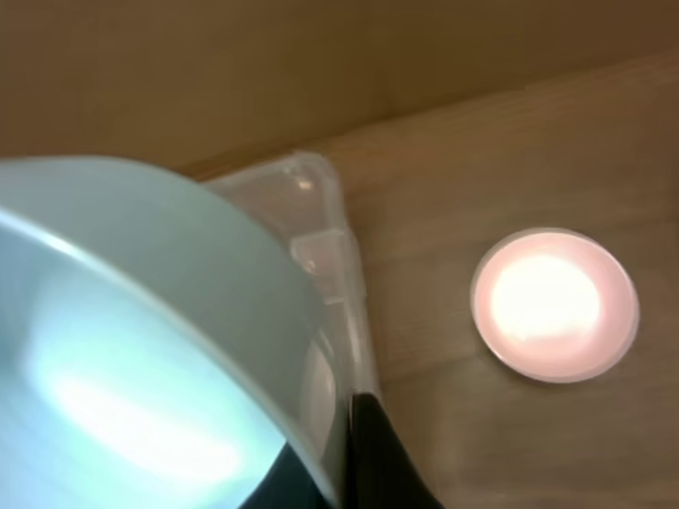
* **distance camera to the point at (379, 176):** 48.5 cm
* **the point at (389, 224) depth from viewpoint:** 46.8 cm
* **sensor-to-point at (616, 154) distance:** 41.9 cm
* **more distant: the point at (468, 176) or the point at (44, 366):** the point at (468, 176)
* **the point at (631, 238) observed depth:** 39.7 cm
